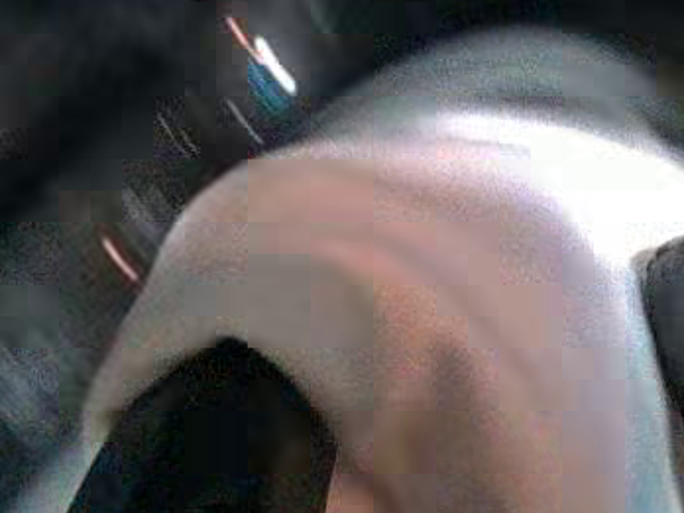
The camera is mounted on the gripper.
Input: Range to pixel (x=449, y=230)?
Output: about 8.2 cm
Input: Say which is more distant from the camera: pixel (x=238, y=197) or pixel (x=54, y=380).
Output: pixel (x=54, y=380)
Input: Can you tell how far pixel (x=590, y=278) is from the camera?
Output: about 8.2 cm
